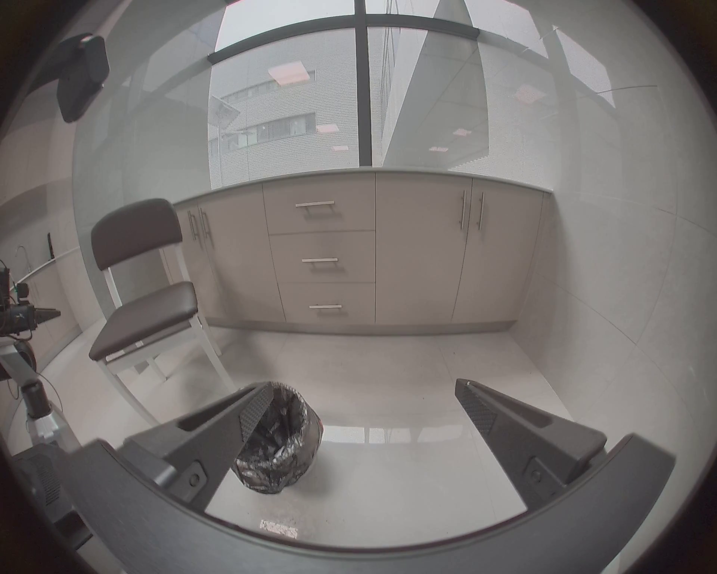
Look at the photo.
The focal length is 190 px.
Operator: What margin of depth does the point at 312,140 have over the point at 294,392? Use a full sentence.
Robot: Subtracting the depth of the point at 294,392 from that of the point at 312,140 gives 57.6 cm.
Operator: the point at 375,295 or the point at 363,217 nearer to camera
Use a full sentence.
Robot: Of the point at 375,295 and the point at 363,217, the camera is closer to the point at 363,217.
Operator: What's the distance between the point at 294,392 and the point at 223,156? Use a full sentence.
Robot: distance from the point at 294,392 to the point at 223,156 is roughly 159.2 cm
